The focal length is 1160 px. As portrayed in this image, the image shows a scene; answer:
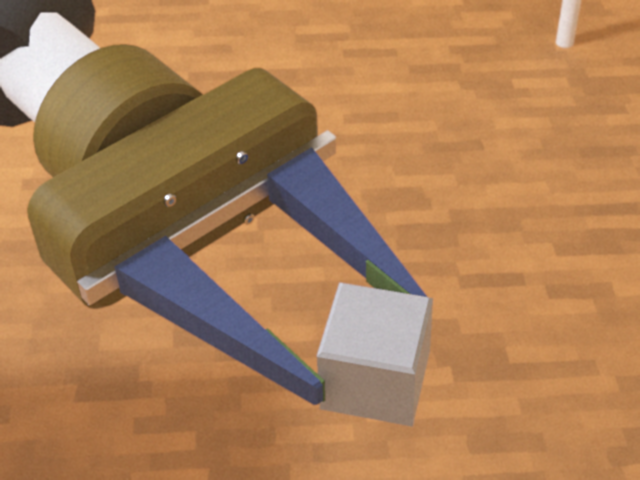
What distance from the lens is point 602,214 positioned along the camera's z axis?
157.3 centimetres

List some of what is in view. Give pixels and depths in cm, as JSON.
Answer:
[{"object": "cube", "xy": [375, 353], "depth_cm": 38.0}]

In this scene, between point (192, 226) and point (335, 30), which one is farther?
point (335, 30)

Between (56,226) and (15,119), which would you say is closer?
(56,226)

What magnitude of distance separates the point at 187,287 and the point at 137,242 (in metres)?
0.03

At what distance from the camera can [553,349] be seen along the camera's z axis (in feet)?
4.54

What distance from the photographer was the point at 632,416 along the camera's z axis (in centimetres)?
130.6

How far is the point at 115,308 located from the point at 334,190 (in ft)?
3.35

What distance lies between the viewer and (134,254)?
42.9cm

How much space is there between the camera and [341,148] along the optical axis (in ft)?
5.51

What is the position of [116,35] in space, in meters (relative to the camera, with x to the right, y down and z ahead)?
(-0.335, -0.337, 1.909)

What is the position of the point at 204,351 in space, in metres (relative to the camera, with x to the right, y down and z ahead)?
(-0.137, 0.132, 1.375)

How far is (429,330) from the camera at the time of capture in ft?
1.32

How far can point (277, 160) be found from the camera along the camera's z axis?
462 millimetres

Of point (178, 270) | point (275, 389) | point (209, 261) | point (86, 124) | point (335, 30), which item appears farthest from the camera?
point (335, 30)

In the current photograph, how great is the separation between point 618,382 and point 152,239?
1.01 metres

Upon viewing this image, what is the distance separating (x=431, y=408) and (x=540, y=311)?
0.21 meters

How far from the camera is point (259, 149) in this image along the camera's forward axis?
1.477 ft
